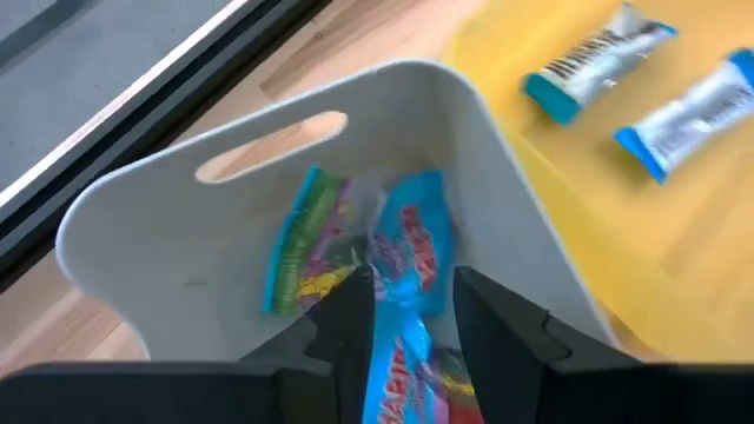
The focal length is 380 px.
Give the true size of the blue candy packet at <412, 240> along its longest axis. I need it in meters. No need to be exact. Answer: I'd guess 0.06 m.
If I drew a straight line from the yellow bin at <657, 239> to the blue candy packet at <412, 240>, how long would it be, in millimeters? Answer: 133 mm
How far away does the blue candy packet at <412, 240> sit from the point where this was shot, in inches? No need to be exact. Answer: That's 7 in.
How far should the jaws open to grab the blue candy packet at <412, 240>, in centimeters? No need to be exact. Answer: Close to 4 cm.
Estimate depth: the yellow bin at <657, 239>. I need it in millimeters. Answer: Its depth is about 198 mm.
